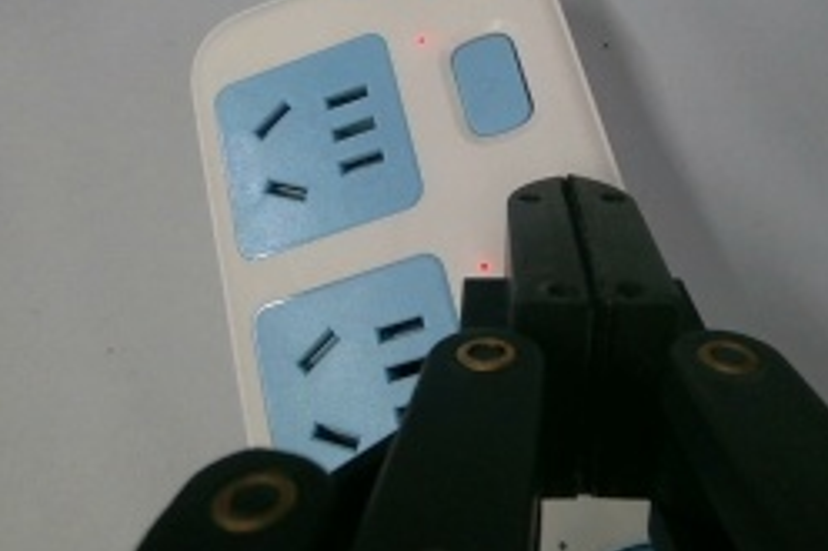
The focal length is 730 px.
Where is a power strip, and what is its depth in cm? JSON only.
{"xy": [395, 101], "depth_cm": 12.6}
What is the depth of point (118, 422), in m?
0.154
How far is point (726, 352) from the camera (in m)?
0.069
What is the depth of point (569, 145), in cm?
11.8
